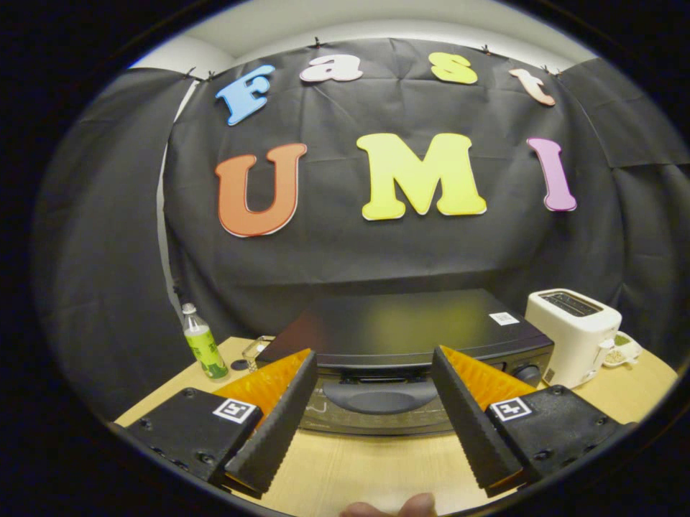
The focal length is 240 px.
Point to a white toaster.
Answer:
(573,334)

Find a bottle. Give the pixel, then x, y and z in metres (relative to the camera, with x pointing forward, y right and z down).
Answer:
(203, 345), at (0.383, -0.294, 0.193)

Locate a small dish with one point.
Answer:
(622,352)

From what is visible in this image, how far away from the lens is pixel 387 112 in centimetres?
60.2

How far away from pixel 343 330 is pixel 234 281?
0.503m

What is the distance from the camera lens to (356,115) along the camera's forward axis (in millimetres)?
615

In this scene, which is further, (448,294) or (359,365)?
(448,294)

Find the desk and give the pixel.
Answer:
(369, 467)

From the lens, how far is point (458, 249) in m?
0.564

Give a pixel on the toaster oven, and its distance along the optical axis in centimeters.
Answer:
(405, 337), 24.1 centimeters

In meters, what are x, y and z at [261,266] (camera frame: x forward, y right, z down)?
(0.641, -0.237, 0.025)

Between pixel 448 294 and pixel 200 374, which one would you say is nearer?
pixel 448 294

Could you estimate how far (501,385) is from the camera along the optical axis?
0.247ft

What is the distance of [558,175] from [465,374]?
83.3 cm

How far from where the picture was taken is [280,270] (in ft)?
2.075

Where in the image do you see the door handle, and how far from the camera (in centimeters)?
(379,397), 17.3 centimeters

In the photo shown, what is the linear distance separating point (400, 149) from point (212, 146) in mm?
658

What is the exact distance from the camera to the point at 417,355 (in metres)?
0.202

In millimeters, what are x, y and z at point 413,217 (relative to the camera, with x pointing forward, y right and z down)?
(590, 177, -124)

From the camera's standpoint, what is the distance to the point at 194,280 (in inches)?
27.38

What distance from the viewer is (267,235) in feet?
2.106

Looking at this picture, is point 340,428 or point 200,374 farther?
point 200,374

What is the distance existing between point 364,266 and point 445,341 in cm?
39.2
